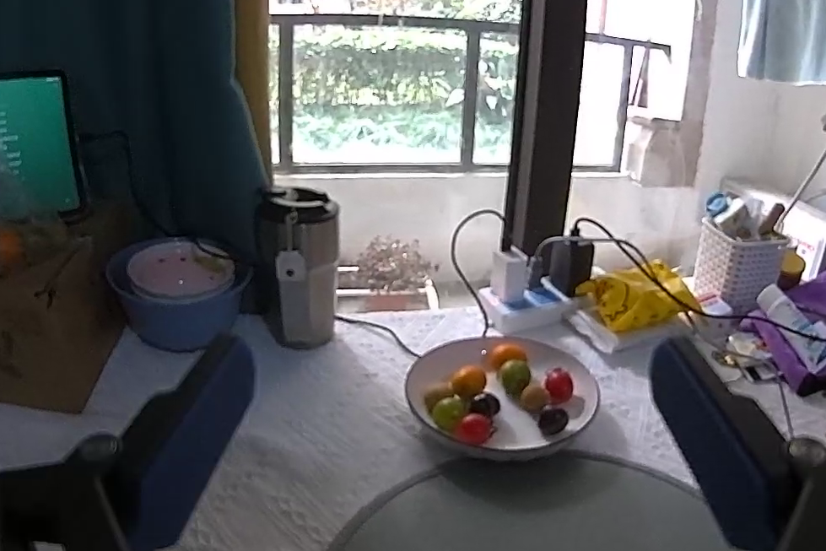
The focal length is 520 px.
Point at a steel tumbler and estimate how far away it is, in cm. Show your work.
Position in the image: (298, 277)
Edge pixels: (261, 267), (337, 267)
Span in pixels = 337 - 261 = 76 px
Physical span ≈ 7.8 cm
Depth = focal length × physical span / span in pixels = 520 × 7.8 / 76 = 53.4 cm
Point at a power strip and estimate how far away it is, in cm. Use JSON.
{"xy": [528, 302], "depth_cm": 61.2}
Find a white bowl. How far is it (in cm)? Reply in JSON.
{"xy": [572, 430], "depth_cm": 41.3}
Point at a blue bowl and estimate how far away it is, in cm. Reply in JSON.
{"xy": [180, 322], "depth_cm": 45.6}
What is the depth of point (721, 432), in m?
0.079
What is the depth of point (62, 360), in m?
0.340
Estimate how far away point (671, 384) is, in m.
0.101
